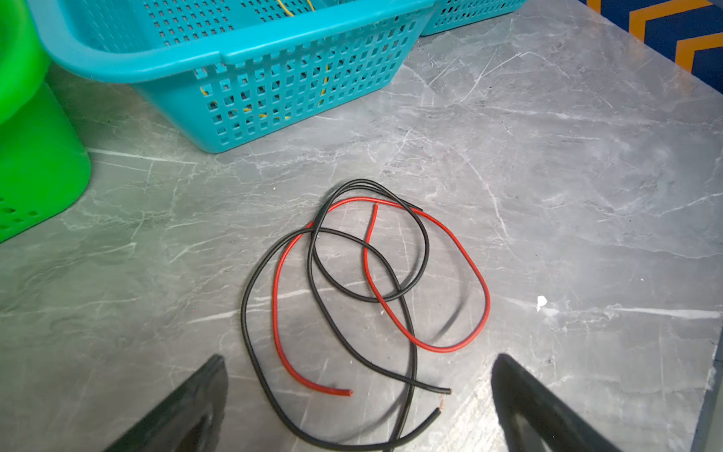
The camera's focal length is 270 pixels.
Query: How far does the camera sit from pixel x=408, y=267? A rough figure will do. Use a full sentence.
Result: The camera sees pixel x=408, y=267 at a depth of 21 centimetres.
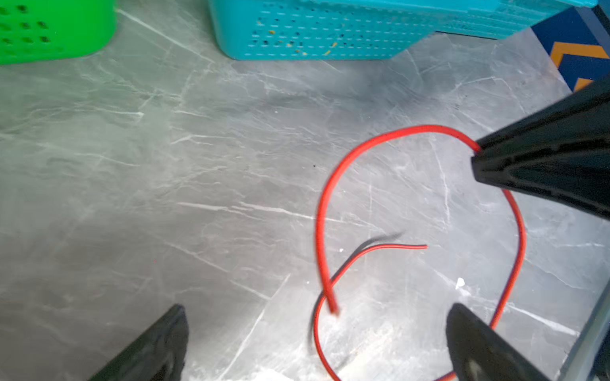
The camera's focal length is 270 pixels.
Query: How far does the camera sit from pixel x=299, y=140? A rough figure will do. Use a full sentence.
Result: The camera sees pixel x=299, y=140 at a depth of 23 centimetres.
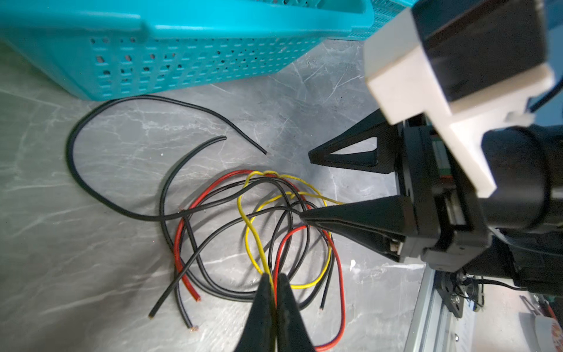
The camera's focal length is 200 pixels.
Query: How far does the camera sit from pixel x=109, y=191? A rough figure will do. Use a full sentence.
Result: The camera sees pixel x=109, y=191 at a depth of 13 centimetres.
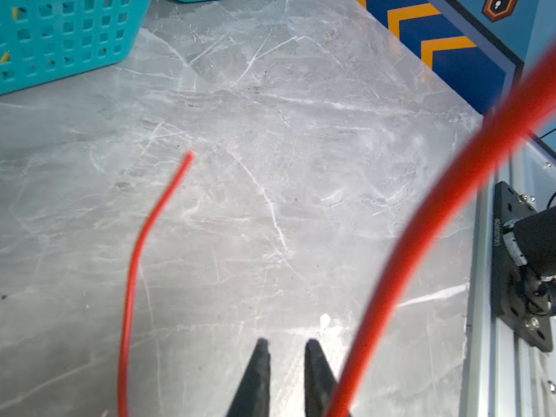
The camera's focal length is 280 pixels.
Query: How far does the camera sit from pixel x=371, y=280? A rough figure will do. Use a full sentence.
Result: The camera sees pixel x=371, y=280 at a depth of 23 centimetres.
